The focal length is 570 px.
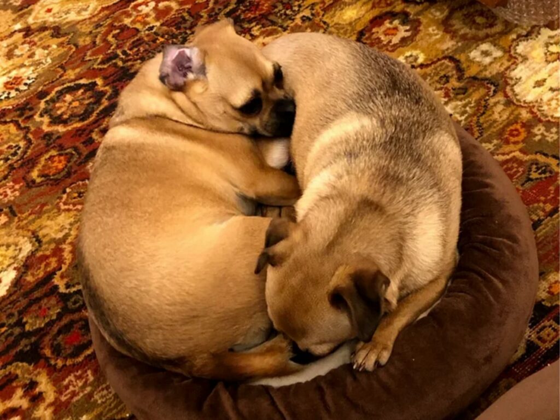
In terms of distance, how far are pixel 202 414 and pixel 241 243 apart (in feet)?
2.09

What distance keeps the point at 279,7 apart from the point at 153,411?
3.05 m

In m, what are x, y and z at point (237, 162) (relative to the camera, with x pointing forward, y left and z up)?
(2.59, 0.19, 0.21)

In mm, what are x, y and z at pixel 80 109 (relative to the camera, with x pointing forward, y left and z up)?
(3867, 1352, 681)

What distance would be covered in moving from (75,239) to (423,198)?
6.56 ft

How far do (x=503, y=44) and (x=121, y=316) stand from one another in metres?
2.76

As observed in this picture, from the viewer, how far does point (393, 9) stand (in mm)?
3902

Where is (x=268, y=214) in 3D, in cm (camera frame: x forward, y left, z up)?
(273, 5, -2)

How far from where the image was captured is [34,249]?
10.5 ft

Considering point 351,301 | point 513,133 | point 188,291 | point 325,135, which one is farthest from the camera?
point 513,133

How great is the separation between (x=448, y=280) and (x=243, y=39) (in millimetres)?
1423

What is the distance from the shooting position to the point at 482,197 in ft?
8.15

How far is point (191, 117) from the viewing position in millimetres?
2674

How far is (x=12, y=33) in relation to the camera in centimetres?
471

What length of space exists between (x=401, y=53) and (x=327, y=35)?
0.86 meters

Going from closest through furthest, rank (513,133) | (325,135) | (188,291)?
(188,291) → (325,135) → (513,133)

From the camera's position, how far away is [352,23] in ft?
12.7

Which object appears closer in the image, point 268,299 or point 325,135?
point 268,299

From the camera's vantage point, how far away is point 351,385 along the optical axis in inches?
81.0

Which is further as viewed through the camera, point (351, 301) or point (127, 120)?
point (127, 120)

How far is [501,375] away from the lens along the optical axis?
2271 mm

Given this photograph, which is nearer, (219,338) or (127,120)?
(219,338)

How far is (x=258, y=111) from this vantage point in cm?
263
